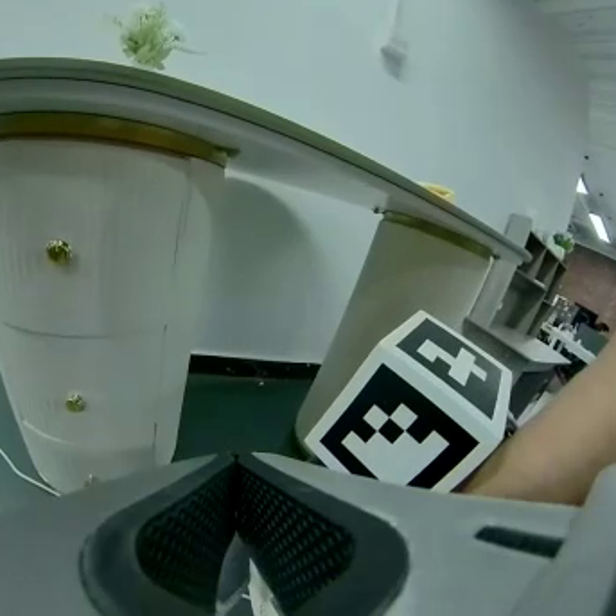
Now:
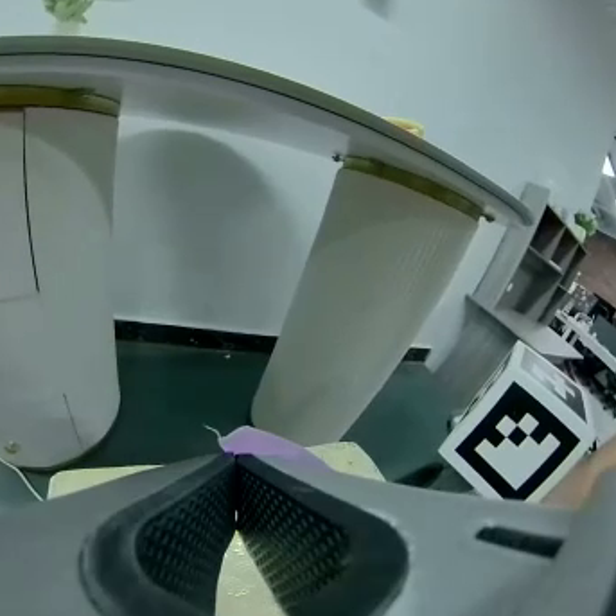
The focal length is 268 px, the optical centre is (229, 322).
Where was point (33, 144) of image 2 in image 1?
[191, 191]
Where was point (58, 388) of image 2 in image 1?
[149, 418]
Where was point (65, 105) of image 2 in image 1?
[206, 157]
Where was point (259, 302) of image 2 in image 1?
[289, 331]
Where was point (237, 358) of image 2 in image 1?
[270, 385]
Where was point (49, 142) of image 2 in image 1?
[200, 191]
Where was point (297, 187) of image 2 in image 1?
[331, 232]
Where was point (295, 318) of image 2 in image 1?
[339, 350]
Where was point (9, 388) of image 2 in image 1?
[109, 420]
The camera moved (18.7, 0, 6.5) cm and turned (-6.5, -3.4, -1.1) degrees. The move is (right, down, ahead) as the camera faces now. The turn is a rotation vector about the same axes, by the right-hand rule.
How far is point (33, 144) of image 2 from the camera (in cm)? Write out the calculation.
Same point in image 1: (191, 191)
Lens distortion: too large to triangulate
Depth by eye ≈ 22.5 cm
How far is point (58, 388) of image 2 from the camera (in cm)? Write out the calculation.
Same point in image 1: (149, 418)
Lens distortion: too large to triangulate
Depth by eye ≈ 43.2 cm
